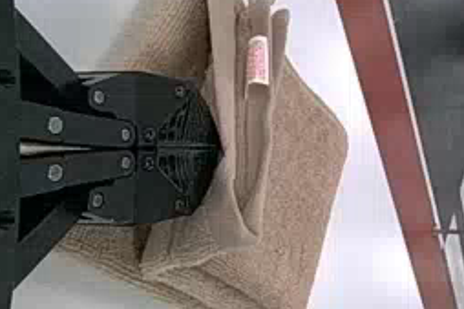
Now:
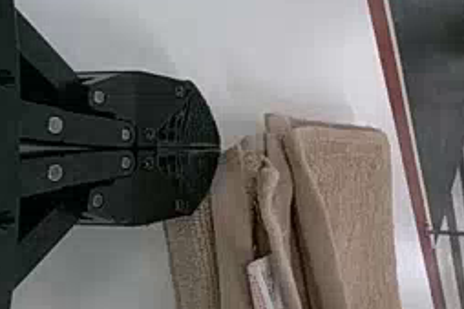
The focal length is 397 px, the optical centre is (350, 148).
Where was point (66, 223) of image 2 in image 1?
on the gripper
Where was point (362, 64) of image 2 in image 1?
[322, 32]
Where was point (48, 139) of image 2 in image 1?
on the gripper
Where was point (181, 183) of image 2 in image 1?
on the gripper
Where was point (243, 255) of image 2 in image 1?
hidden
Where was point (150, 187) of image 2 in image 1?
on the gripper
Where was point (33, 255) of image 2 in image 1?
on the gripper
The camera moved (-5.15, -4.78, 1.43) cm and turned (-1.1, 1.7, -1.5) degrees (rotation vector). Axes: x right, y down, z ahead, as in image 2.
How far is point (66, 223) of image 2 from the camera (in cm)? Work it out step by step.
In image 1: it moves with the camera, so can't triangulate
Depth by eye ≈ 13.6 cm
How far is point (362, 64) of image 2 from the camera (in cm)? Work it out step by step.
In image 1: (322, 32)
Lens distortion: small
Corrected for the turn = (322, 32) rotated by (1.1, -1.7, 1.5) degrees = (313, 23)
Parallax in x = 313 - 362 = -49 px
Pixels from centre = 313 - 350 = -37 px
Depth = (focal length * move right - pixels from centre * move ahead) / parallax = (397 * (-5.15) - (-37) * 1.43) / (-49) = (-2044.55 - (-52.91)) / (-49) = -1991.64 / (-49) = 40.6 cm
